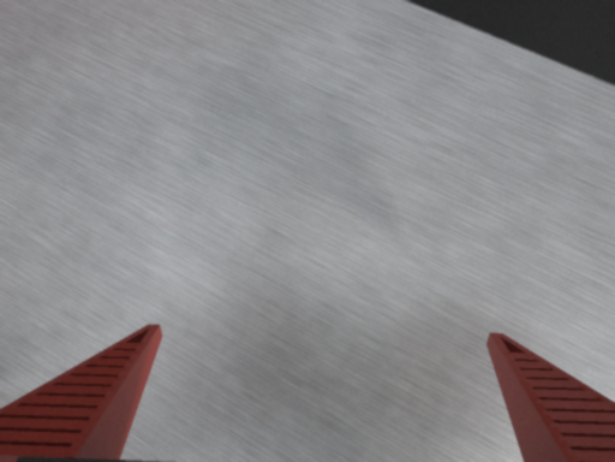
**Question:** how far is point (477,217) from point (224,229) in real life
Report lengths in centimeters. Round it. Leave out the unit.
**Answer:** 10

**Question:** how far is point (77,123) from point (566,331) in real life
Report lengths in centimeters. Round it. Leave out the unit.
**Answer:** 22

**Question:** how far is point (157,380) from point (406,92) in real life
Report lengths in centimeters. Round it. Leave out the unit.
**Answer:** 16

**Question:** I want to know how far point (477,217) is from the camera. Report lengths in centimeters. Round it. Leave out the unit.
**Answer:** 17

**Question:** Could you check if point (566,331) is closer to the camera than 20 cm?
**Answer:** yes

